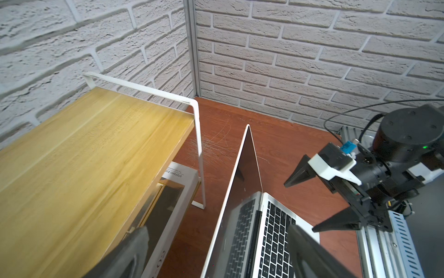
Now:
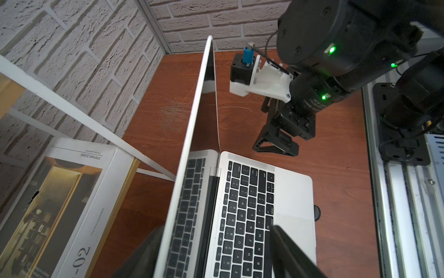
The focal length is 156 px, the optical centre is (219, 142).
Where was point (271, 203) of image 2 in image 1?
hidden
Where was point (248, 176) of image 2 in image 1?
[279, 216]
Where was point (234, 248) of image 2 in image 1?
[270, 274]
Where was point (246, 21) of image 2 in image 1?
[269, 96]
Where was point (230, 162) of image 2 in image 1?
[269, 202]
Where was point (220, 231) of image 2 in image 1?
[262, 257]
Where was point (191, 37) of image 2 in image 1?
[222, 91]
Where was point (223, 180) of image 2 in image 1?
[264, 215]
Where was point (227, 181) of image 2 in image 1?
[267, 217]
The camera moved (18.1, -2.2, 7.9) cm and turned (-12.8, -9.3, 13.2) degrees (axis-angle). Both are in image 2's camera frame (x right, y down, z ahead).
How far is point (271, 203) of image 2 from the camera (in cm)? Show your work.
Match in image 1: hidden, so can't triangulate
Depth ≈ 30.1 cm
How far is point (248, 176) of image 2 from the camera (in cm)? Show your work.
Match in image 1: (279, 216)
Lens distortion: small
Corrected for the turn = (279, 216) rotated by (12.8, 9.3, -13.2) degrees = (317, 163)
Parallax in x = 317 − 248 = 69 px
Pixels from centre = 317 − 219 = 98 px
Depth = (focal length × move right − pixels from centre × move ahead) / parallax = (156 × 18.1 − 98 × 7.9) / 69 = (2823.6 − 774.2) / 69 = 2049.4 / 69 = 29.7 cm
